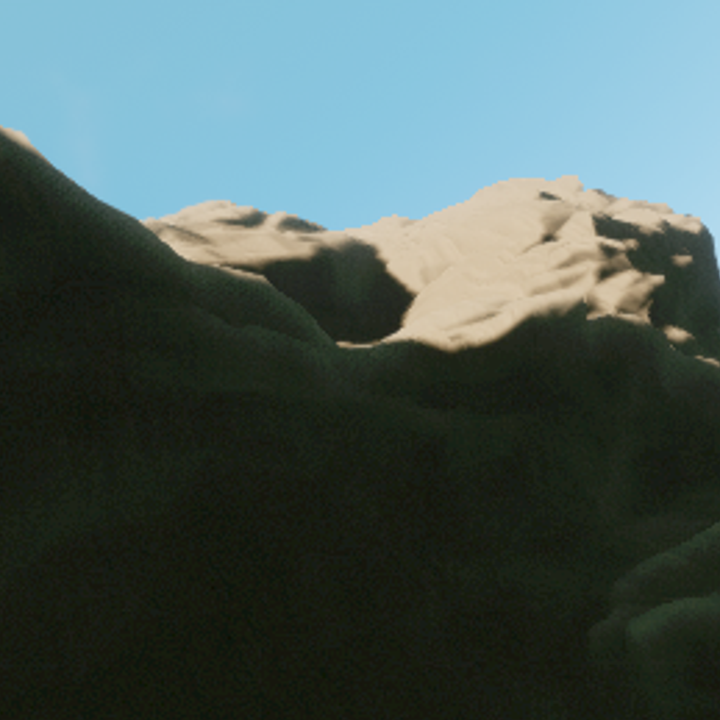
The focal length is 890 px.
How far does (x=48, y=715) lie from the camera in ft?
53.9

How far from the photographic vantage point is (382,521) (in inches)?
950

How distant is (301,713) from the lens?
58.2 feet

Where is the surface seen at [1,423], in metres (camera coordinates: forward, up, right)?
(18.40, -1.32, -7.10)

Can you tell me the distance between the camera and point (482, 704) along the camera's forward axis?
19.1m

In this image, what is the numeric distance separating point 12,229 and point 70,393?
5444mm

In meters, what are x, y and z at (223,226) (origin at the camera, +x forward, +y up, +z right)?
(61.00, 8.83, -8.90)

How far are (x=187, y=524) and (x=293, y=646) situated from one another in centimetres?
383

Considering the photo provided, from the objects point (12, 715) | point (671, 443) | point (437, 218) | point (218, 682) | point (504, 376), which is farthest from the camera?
point (437, 218)

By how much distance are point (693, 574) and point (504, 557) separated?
5265mm

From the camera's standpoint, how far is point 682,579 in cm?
2214

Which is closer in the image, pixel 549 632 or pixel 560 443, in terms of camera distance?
pixel 549 632

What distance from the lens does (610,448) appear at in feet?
111

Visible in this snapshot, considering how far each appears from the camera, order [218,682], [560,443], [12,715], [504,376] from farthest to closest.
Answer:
[504,376], [560,443], [218,682], [12,715]

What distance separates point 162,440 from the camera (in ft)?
69.4

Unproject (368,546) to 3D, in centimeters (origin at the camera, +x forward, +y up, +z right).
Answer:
(2307, -489, 29)

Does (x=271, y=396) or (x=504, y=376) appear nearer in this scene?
(x=271, y=396)

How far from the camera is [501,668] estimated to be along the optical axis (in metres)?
20.8

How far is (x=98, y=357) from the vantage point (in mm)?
21150

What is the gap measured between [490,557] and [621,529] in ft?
19.5

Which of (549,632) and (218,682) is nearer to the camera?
(218,682)

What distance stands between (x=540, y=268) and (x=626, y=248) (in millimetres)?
6954

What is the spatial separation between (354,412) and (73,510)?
9.16m
